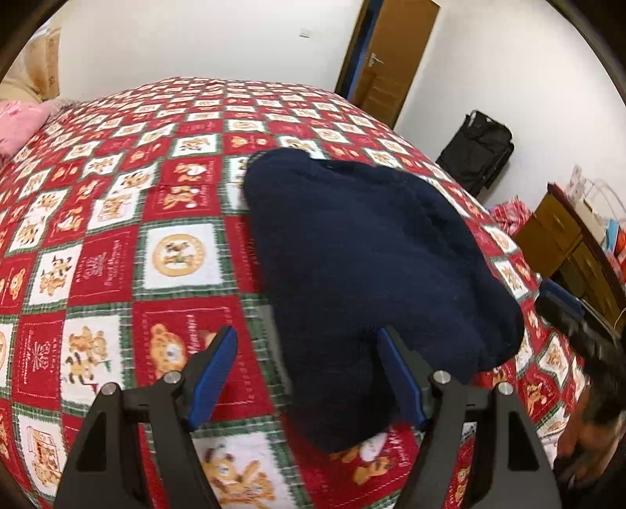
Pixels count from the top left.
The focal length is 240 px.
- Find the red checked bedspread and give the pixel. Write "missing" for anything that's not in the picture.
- (117, 243)
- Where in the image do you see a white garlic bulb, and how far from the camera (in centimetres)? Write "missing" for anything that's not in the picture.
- missing
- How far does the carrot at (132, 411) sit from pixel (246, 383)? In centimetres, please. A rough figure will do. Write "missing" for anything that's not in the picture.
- missing
